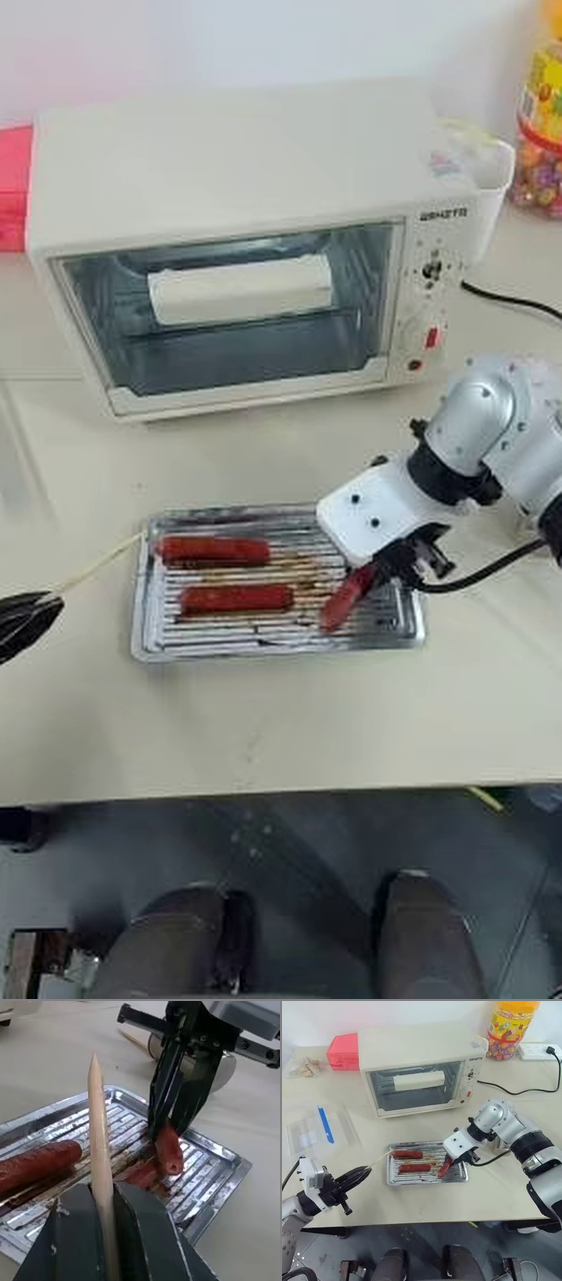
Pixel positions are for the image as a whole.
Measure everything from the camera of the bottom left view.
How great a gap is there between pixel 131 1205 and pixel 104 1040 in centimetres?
44.9

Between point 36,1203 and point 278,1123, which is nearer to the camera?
point 36,1203

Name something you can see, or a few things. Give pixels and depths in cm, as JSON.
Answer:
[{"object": "wooden skewer", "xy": [97, 1143], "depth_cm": 11.2}]

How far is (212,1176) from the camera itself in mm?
302

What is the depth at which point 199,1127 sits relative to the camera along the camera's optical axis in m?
0.37

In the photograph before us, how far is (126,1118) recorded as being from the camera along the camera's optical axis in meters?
0.34

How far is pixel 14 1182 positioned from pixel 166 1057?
0.14 metres

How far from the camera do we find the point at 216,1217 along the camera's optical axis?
266 millimetres

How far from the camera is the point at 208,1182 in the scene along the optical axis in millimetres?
294

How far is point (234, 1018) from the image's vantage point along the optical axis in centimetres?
25.2

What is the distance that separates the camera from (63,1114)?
30.7 cm

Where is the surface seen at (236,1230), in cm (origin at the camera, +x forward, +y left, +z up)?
(26.4, -5.6, -5.4)

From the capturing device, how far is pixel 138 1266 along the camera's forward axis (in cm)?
6.8

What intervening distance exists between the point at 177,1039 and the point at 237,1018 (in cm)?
5.8

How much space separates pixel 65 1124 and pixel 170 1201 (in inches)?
3.62

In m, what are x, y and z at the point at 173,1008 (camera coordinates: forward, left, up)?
(0.307, -0.021, 0.091)

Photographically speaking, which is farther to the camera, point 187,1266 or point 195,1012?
point 195,1012

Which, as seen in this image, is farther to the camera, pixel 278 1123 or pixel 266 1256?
pixel 278 1123
